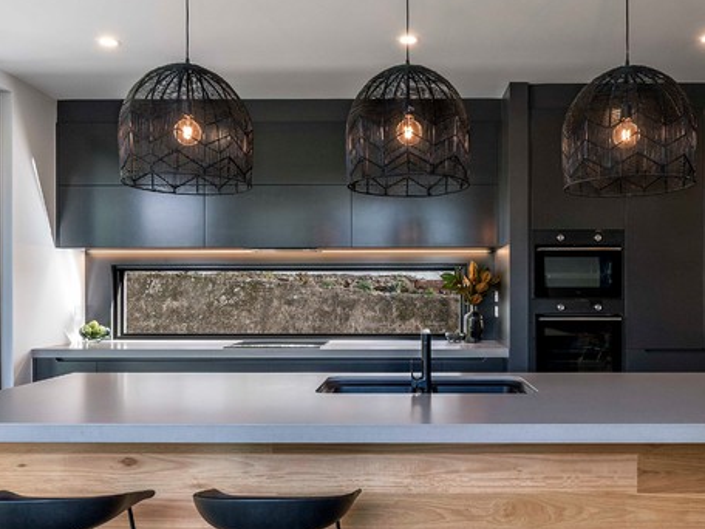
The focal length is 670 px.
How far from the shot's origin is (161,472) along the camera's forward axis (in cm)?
203

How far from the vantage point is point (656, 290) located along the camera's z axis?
12.9 ft

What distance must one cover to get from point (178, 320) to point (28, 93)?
1667 mm

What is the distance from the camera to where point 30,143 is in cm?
429

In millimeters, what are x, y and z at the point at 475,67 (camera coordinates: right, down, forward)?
(689, -1070, 3808)

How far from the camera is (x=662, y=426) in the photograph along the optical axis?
165 centimetres

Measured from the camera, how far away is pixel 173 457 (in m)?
2.04

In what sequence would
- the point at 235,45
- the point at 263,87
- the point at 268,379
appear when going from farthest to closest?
the point at 263,87 → the point at 235,45 → the point at 268,379

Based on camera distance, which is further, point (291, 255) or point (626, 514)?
point (291, 255)

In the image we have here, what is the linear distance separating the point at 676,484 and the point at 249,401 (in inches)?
52.4

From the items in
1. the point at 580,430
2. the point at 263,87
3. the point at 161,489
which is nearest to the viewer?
the point at 580,430

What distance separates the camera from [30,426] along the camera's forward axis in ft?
5.70

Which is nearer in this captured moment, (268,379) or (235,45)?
(268,379)

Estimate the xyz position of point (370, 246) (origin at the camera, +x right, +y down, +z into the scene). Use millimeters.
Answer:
(124, -99, 4345)

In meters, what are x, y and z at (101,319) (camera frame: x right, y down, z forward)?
(-1.75, 0.41, 4.81)

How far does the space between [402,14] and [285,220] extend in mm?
1614

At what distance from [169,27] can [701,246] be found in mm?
3174

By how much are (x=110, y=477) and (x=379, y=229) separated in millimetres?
2612

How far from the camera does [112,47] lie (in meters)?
3.64

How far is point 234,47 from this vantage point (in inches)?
141

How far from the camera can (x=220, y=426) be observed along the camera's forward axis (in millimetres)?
1712

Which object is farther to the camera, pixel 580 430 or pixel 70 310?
pixel 70 310

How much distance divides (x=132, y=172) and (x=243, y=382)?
0.85m
